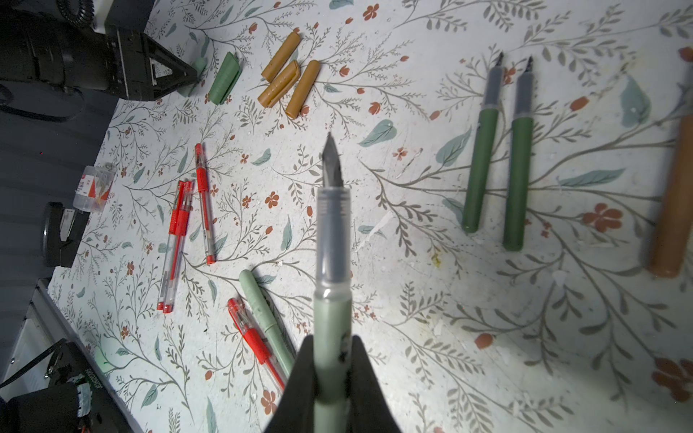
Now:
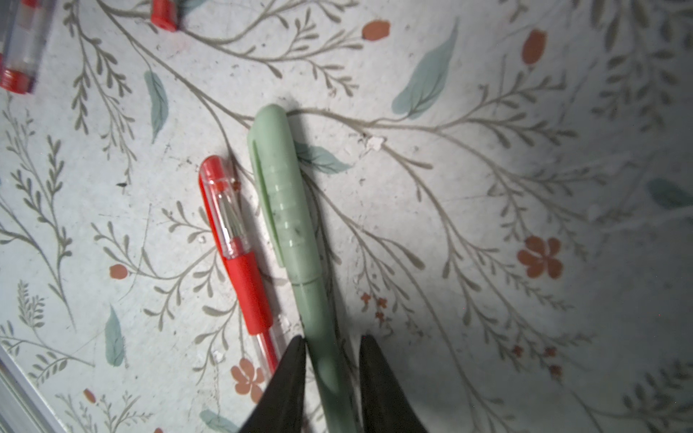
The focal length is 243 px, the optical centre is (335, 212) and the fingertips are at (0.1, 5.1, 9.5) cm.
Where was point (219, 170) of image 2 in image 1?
[234, 302]
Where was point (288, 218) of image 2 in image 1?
[255, 306]
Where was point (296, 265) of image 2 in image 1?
[264, 322]
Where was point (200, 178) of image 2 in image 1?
[228, 309]
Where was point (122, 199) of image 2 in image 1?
[206, 337]
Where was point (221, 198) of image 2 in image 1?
[237, 312]
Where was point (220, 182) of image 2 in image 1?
[235, 306]
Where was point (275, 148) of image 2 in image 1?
[246, 283]
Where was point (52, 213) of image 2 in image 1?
[181, 361]
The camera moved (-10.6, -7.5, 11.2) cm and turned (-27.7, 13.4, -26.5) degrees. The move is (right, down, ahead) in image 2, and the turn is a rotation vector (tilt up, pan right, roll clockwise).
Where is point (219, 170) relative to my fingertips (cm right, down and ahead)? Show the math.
Match in image 1: (234, 302)
Lens distortion: small
With the camera's turn undone = (234, 302) rotated by (27.7, -13.4, 26.5) degrees = (155, 112)
Disparity in x = 155 - 219 = -64 px
Pixels from centre = 155 - 335 = -180 px
Depth = (focal length * move right - pixels from centre * move ahead) / disparity = (243 * (-10.6) - (-180) * 11.2) / (-64) = (-2575.8 - (-2016)) / (-64) = -559.8 / (-64) = 8.7 cm
Right of the camera = (x - centre x) * depth / focal length = (219 - 335) * 8.7 / 243 = -4.2 cm
Down from the camera = (y - centre y) * depth / focal length = (170 - 212) * 8.7 / 243 = -1.5 cm
From the fingertips = (right, down, depth) - fingertips = (-4.2, -1.5, 8.7) - (0.1, 5.1, 9.5) = (-4.3, -6.6, -0.8) cm
Would closing now pinch that exact spot? no
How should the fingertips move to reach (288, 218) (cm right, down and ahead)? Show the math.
Match in image 1: (255, 306)
Lens distortion: small
With the camera's turn undone = (255, 306) rotated by (27.7, -13.4, 26.5) degrees = (180, 128)
Disparity in x = 180 - 288 = -108 px
Pixels from centre = 180 - 335 = -155 px
Depth = (focal length * move right - pixels from centre * move ahead) / disparity = (243 * (-10.6) - (-155) * 11.2) / (-108) = (-2575.8 - (-1736)) / (-108) = -839.8 / (-108) = 7.8 cm
Right of the camera = (x - centre x) * depth / focal length = (288 - 335) * 7.8 / 243 = -1.5 cm
Down from the camera = (y - centre y) * depth / focal length = (218 - 212) * 7.8 / 243 = 0.2 cm
From the fingertips = (right, down, depth) - fingertips = (-1.5, 0.2, 7.8) - (0.1, 5.1, 9.5) = (-1.6, -4.9, -1.7) cm
Would closing now pinch that exact spot? no
